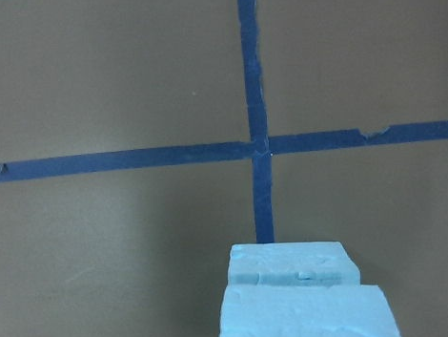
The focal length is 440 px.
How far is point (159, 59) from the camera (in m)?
0.23
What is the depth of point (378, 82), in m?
0.23
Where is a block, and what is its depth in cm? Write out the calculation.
Pixel: (278, 263)
Endpoints: (230, 263), (354, 263)
Size in the image = 354 - 230 = 124 px
Physical size ≈ 5.9 cm
Distance from the camera = focal length × physical size / size in the image = 440 × 5.9 / 124 = 20.9 cm
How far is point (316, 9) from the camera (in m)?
0.23
